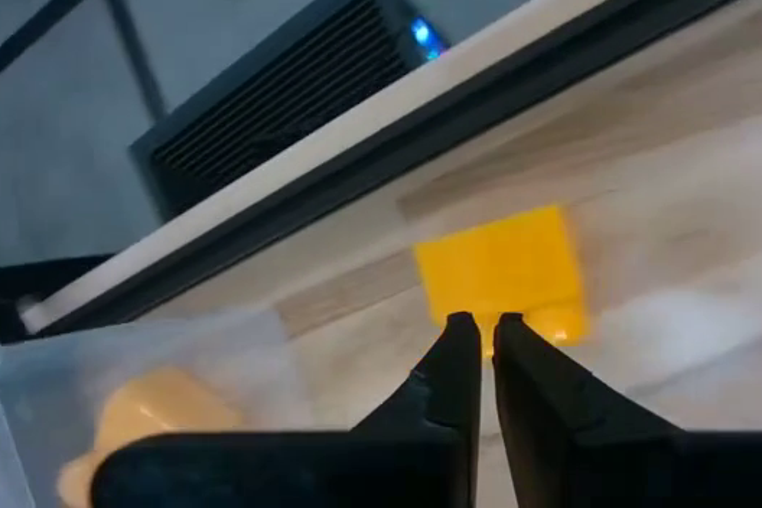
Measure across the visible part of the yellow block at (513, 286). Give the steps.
True size ≈ 6.3 cm
Endpoints: (431, 309), (577, 269)
Size in the image = √((577 - 431)² + (309 - 269)²) = 151 px
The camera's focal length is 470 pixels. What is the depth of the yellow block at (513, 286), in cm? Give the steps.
Distance from the camera = focal length · true size / size in the image = 470 · 6.3 / 151 = 19.6 cm
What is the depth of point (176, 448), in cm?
3.5
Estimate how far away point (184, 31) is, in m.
1.298
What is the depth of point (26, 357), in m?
0.335
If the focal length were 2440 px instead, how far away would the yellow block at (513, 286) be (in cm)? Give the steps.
Distance from the camera = focal length · true size / size in the image = 2440 · 6.3 / 151 = 101.8 cm
